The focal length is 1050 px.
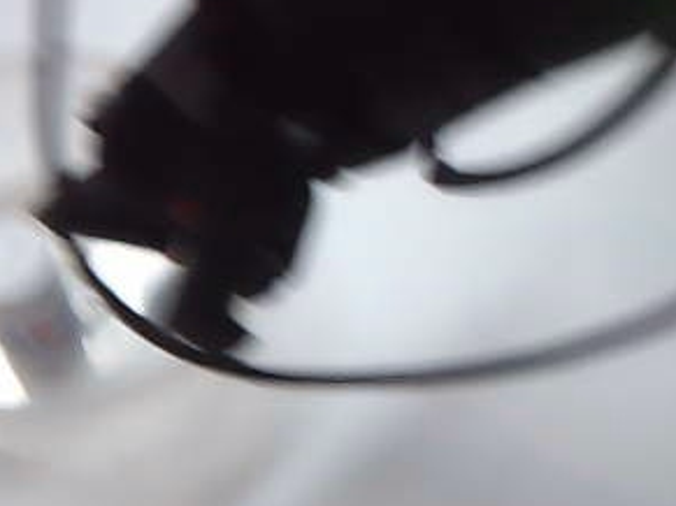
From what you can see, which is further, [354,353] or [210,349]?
[354,353]

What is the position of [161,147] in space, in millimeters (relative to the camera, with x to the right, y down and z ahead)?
(-42, -25, 261)

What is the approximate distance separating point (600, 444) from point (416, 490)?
8.4 centimetres

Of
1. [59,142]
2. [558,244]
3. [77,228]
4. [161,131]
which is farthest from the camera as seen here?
[558,244]

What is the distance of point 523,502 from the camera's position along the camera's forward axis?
1.395 ft

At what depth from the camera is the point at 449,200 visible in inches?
19.67

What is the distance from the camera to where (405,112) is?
24.8cm

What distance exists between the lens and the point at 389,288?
472 millimetres

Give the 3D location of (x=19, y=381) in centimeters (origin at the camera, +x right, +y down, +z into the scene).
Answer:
(-12.7, 5.2, 43.7)

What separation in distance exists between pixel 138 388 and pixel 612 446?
201 mm

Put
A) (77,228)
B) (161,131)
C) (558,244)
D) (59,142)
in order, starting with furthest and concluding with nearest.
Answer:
(558,244) → (59,142) → (77,228) → (161,131)

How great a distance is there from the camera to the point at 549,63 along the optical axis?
9.00 inches

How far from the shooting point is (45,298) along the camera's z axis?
1.295 feet

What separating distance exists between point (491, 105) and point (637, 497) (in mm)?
247

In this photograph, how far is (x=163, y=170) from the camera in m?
0.260

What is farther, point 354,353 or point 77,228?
point 354,353

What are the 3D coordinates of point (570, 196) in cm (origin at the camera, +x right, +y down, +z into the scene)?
(11.2, -2.8, 50.7)

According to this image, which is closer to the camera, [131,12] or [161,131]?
[161,131]

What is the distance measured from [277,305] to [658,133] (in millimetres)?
218

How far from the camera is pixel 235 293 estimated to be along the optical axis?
0.862ft

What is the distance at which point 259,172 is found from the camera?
0.857 ft

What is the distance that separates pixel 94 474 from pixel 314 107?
224 millimetres

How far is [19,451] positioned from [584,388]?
0.235 m
